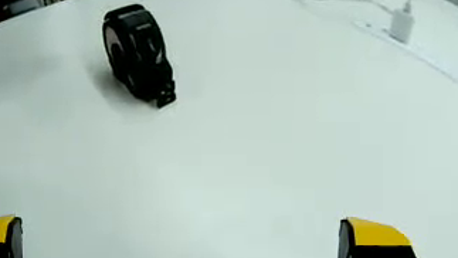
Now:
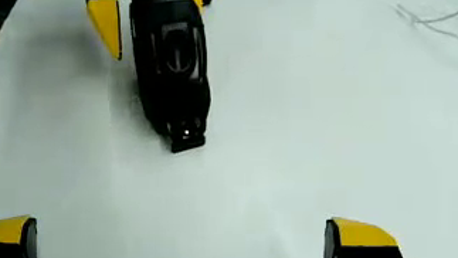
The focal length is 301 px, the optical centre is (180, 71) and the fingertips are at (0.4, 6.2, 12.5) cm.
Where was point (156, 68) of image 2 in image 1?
[137, 55]
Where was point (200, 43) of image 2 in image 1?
[159, 35]
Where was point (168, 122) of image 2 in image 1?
[149, 89]
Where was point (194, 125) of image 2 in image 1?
[166, 88]
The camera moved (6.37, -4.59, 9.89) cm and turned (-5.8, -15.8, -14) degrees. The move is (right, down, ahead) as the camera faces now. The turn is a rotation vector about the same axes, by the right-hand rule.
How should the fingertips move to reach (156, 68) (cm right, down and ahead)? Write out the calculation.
In image 1: (137, 55)
Lens distortion: small
With the camera's turn undone = (137, 55) rotated by (5.8, 15.8, 14) degrees = (229, 24)
Parallax in x = 229 − 156 = 73 px
Pixels from centre = 229 − 180 = 49 px
Depth = (focal length × move right − pixels from centre × move ahead) / parallax = (301 × 6.37 − 49 × 9.89) / 73 = (1917.37 − 484.61) / 73 = 1432.76 / 73 = 19.6 cm
Right of the camera = (x − centre x) × depth / focal length = (156 − 180) × 19.6 / 301 = -1.6 cm
Down from the camera = (y − centre y) × depth / focal length = (68 − 71) × 19.6 / 301 = -0.2 cm
Offset = (right, down, depth) − fingertips = (-1.6, -0.2, 19.6) − (0.4, 6.2, 12.5) = (-2.0, -6.4, 7.1) cm
Is that point where the fingertips would close? no
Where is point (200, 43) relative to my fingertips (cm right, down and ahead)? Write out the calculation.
In image 1: (159, 35)
Lens distortion: small
With the camera's turn undone = (159, 35) rotated by (5.8, 15.8, 14) degrees = (256, 9)
Parallax in x = 256 − 200 = 56 px
Pixels from centre = 256 − 180 = 76 px
Depth = (focal length × move right − pixels from centre × move ahead) / parallax = (301 × 6.37 − 76 × 9.89) / 56 = (1917.37 − 751.64) / 56 = 1165.73 / 56 = 20.8 cm
Right of the camera = (x − centre x) × depth / focal length = (200 − 180) × 20.8 / 301 = 1.4 cm
Down from the camera = (y − centre y) × depth / focal length = (43 − 71) × 20.8 / 301 = -1.9 cm
Offset = (right, down, depth) − fingertips = (1.4, -1.9, 20.8) − (0.4, 6.2, 12.5) = (1.0, -8.1, 8.3) cm
Is that point where the fingertips would close? no
